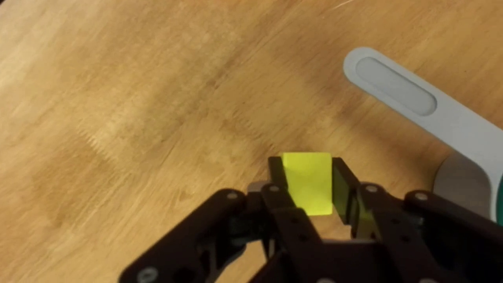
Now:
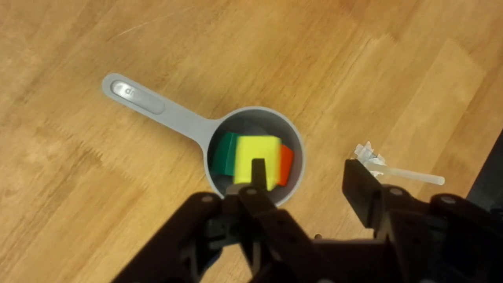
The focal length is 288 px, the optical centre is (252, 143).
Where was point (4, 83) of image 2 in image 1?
[198, 62]
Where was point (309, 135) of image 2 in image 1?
out of view
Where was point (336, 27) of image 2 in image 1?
out of view
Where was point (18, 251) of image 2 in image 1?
hidden
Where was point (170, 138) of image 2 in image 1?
[385, 155]
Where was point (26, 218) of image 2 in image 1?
hidden
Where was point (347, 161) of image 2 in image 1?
moved
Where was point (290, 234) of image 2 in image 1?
on the gripper
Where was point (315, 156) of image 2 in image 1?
out of view
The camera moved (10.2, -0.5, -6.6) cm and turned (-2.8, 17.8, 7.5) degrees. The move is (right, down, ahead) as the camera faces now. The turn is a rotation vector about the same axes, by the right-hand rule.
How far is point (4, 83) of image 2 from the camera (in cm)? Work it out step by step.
Same point in image 1: (198, 62)
Lens distortion: small
Corrected for the turn = (198, 62) rotated by (2.8, -17.8, -7.5) degrees = (81, 51)
Parallax in x = 81 - 4 = 77 px
Pixels from centre = 81 - 252 = -171 px
Depth = (focal length × move right - pixels from centre × move ahead) / parallax = (288 × 10.2 - (-171) × (-6.6)) / 77 = (2937.6 - 1128.6) / 77 = 1809 / 77 = 23.5 cm
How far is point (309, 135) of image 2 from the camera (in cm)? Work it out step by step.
Same point in image 1: out of view, so can't triangulate
Depth ≈ 31.3 cm
